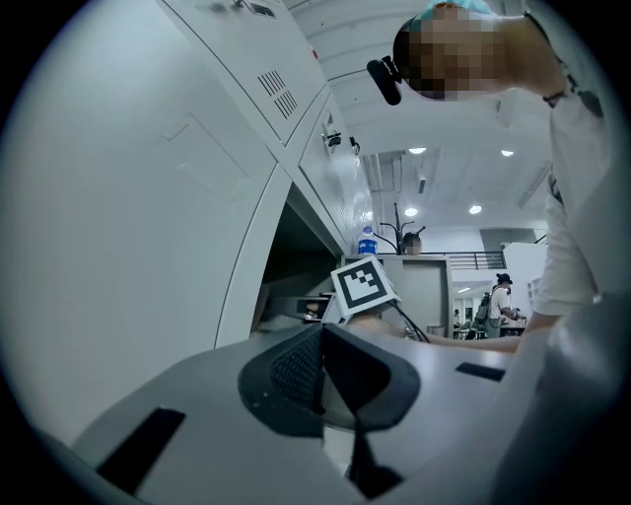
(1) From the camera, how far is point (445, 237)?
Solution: 5060 millimeters
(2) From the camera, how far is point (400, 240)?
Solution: 1000 millimeters
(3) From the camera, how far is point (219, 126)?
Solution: 80 millimeters
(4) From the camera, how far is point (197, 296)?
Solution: 75 millimeters
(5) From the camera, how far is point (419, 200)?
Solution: 4524 millimeters
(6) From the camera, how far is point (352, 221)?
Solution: 450 millimeters
